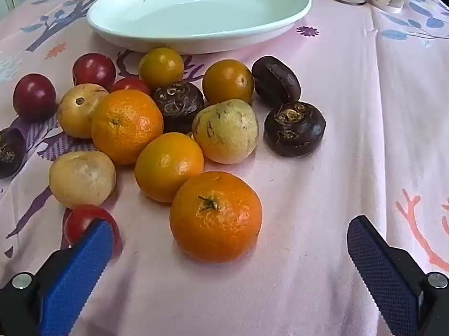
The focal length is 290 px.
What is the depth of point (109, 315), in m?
0.118
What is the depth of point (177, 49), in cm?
23.4
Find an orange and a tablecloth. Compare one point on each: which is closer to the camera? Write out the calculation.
Orange: at (215, 216), depth ≈ 12.3 cm
Tablecloth: at (395, 146), depth ≈ 19.0 cm
Depths: 12.3 < 19.0
Closer: orange
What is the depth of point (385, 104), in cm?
22.2
